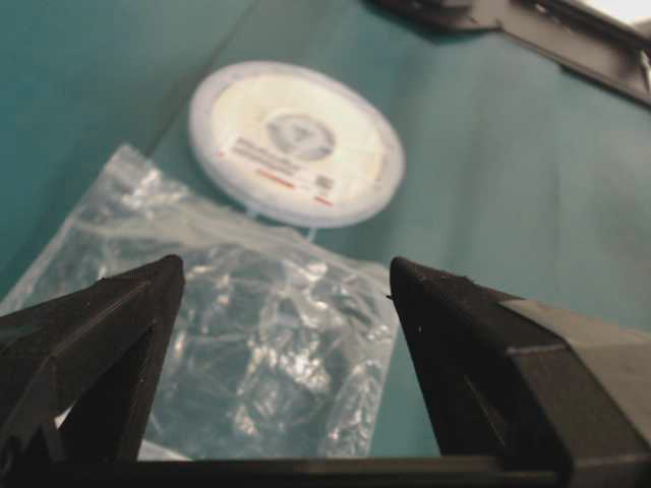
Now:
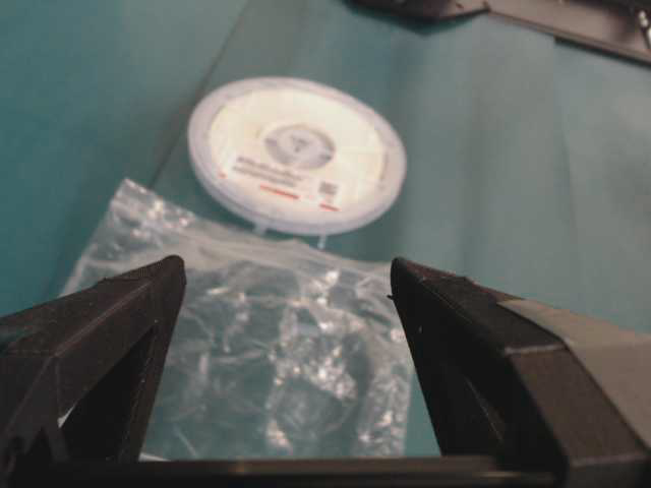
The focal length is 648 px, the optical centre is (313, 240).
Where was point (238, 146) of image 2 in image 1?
[240, 128]
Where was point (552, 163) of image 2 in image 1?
[545, 187]
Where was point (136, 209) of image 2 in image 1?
[130, 176]
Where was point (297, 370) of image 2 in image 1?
[274, 359]
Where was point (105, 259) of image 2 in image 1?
[92, 222]
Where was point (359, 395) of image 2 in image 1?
[332, 392]
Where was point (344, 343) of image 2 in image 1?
[323, 337]
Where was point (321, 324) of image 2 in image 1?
[303, 316]
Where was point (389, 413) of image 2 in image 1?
[359, 412]
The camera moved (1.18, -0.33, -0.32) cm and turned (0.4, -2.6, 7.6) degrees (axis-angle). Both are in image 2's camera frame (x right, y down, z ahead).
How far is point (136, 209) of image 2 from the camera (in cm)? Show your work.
In image 1: (130, 176)
Lens distortion: small
With the camera's turn undone = (130, 176) rotated by (-0.4, 2.6, -7.6) degrees = (155, 204)
Disparity in x = 155 - 136 = 19 px
Pixels from centre = 155 - 313 = -158 px
Depth = (focal length · move right - pixels from centre · move ahead) / disparity = (648 · 1.18 - (-158) · (-0.32)) / 19 = (764.64 - 50.56) / 19 = 714.08 / 19 = 37.6 cm
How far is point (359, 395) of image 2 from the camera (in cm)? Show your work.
In image 1: (332, 392)
Lens distortion: small
With the camera's turn undone = (332, 392) rotated by (-0.4, 2.6, -7.6) degrees = (382, 391)
Disparity in x = 382 - 359 = 23 px
Pixels from centre = 382 - 313 = 69 px
Depth = (focal length · move right - pixels from centre · move ahead) / disparity = (648 · 1.18 - 69 · (-0.32)) / 23 = (764.64 - (-22.08)) / 23 = 786.72 / 23 = 34.2 cm
